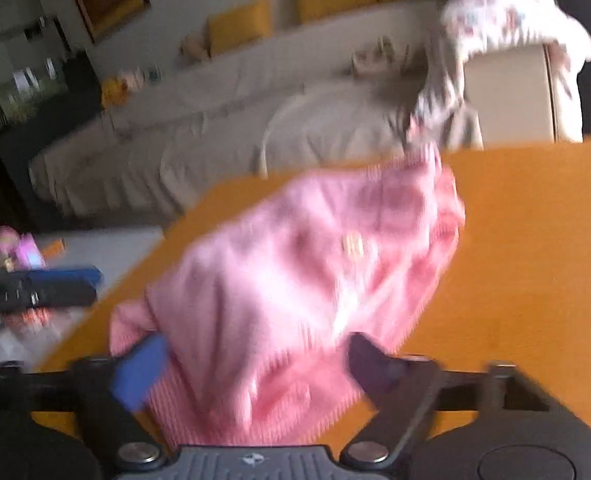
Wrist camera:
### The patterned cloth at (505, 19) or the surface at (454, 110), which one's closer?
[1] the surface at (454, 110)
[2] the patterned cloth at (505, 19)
2

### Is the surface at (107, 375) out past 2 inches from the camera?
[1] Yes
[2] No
1

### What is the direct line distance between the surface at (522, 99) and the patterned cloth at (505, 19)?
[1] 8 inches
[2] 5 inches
1

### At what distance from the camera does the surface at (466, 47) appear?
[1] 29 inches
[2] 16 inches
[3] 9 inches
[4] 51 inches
1

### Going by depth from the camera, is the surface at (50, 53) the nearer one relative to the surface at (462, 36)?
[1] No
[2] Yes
1

